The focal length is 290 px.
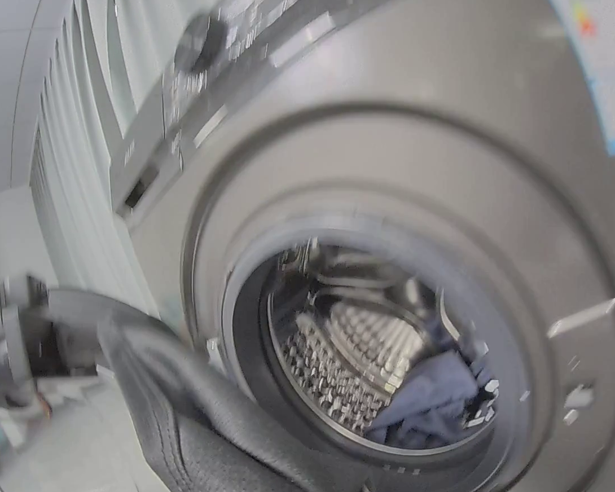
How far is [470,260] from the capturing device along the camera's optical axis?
15.8cm

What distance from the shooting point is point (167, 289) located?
1.205 ft

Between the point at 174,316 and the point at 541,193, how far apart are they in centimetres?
41.3

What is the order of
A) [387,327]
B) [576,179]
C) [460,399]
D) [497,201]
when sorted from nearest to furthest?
[576,179]
[497,201]
[460,399]
[387,327]

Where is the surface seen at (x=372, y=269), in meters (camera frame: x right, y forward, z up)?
(0.116, 0.517, -0.040)

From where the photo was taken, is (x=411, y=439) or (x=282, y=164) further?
(x=411, y=439)

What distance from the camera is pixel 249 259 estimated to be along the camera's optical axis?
0.27m

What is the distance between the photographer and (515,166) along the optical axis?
0.13 metres

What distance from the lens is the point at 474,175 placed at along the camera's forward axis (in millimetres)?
147

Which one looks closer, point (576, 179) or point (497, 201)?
point (576, 179)

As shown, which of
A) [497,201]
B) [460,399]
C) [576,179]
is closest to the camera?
[576,179]

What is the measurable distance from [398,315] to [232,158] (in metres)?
0.39

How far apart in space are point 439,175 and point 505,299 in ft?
0.27

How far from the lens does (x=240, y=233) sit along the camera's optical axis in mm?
277

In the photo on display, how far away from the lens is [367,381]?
563 mm

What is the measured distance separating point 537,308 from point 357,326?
45.3 cm

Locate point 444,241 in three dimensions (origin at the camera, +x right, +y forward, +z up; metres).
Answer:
(0.081, 0.166, 0.005)

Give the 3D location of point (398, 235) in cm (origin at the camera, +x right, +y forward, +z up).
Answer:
(5.6, 18.0, 0.8)

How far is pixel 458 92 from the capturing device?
0.14 metres

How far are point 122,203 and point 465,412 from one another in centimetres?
54.9

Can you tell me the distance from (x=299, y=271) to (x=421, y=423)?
1.254 ft

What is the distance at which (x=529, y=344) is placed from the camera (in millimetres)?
141

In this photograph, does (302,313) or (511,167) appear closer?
(511,167)
